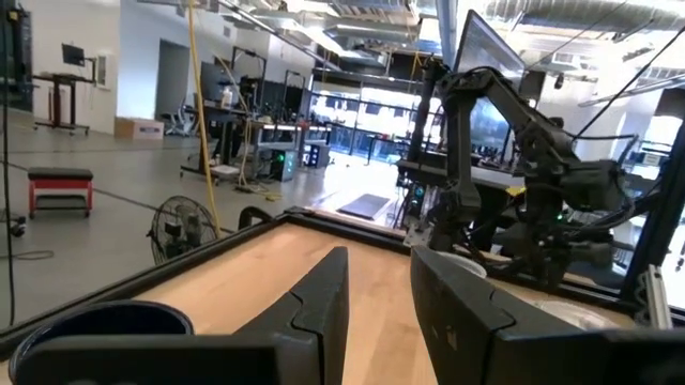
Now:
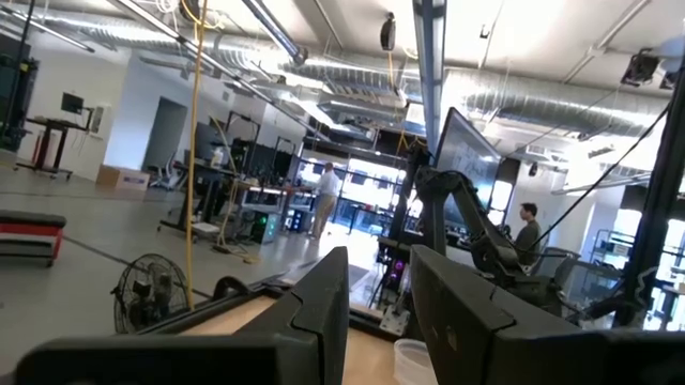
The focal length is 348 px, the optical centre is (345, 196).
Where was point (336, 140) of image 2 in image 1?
[347, 69]
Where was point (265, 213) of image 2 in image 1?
[282, 150]
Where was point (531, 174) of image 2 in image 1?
[557, 87]
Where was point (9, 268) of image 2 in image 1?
[52, 221]
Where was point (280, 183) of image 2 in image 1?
[294, 119]
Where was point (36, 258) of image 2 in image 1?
[74, 210]
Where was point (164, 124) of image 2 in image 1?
[169, 68]
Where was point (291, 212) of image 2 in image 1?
[308, 147]
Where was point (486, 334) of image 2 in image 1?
on the gripper
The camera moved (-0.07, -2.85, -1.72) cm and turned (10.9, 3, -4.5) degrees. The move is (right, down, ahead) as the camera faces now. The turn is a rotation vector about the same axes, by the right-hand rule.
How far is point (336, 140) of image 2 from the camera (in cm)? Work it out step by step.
In image 1: (347, 69)
Lens distortion: small
Without the rotation = (347, 69) rotated by (-10.9, -3, 4.5) degrees = (336, 140)
Shift in x = 336 - 336 = 0 px, too small to triangulate
Depth ~ 567.7 cm
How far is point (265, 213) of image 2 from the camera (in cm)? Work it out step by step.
In image 1: (282, 150)
Lens distortion: small
Without the rotation = (282, 150) rotated by (-10.9, -3, 4.5) degrees = (265, 211)
Shift in y = 211 - 213 = -2 px, too small to triangulate
Depth ~ 510.1 cm
